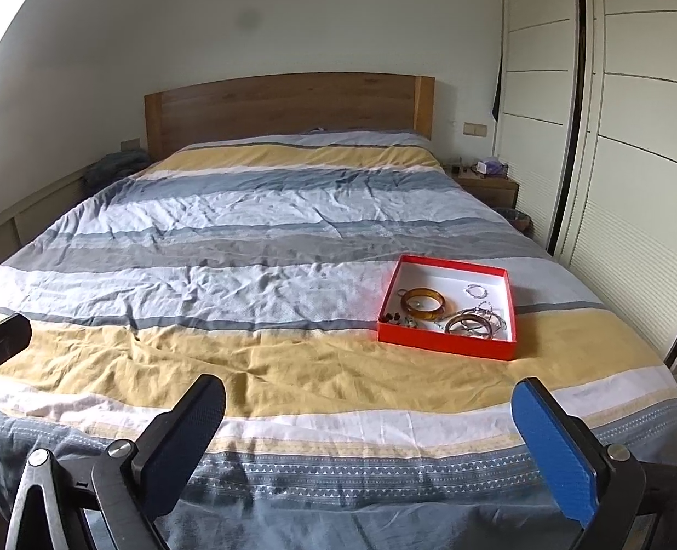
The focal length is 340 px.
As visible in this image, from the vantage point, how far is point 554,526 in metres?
0.211

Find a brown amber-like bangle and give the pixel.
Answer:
(422,303)

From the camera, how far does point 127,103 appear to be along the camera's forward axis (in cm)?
175.5

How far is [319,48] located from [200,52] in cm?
76.4

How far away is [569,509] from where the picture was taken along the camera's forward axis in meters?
0.054

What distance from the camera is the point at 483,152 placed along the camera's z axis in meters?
2.085

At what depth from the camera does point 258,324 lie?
52.8 centimetres

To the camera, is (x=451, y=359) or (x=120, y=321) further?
(x=120, y=321)

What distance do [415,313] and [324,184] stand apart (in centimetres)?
83.4

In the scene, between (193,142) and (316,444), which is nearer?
(316,444)

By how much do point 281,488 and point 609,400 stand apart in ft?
1.417

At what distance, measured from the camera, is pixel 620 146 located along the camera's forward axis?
3.059 feet

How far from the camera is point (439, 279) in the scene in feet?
2.038

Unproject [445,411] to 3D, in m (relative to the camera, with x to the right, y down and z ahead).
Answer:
(0.125, 0.162, 0.363)

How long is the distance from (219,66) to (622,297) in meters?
2.460

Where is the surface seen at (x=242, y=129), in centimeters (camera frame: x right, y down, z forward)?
(-60.7, -89.2, 189.2)

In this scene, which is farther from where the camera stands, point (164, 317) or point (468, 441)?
point (164, 317)

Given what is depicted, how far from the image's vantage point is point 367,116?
1.890 metres

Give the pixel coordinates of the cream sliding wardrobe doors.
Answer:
(652, 143)
